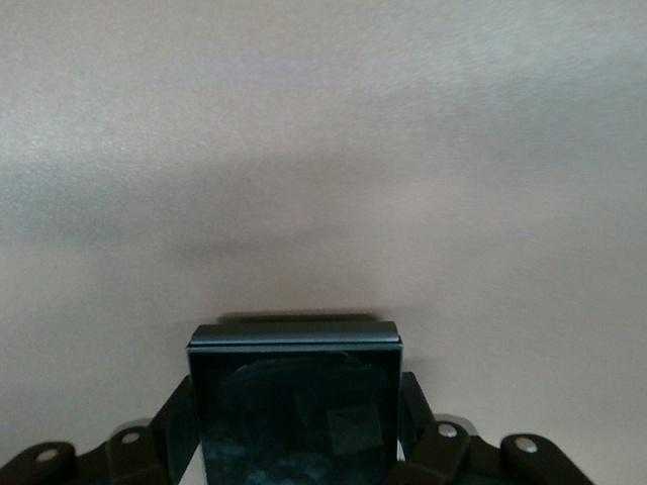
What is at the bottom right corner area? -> It is a black jointed gripper arm with silver-coloured fasteners.
Guess how far the point at (x=295, y=399) is from the lens. Measure in inches. Digits only. -> 5.2
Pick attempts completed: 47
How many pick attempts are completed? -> 47 pick attempts
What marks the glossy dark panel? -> Faint smudges and reflections
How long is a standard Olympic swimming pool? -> 50 metres
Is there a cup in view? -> No, there is no cup in view.
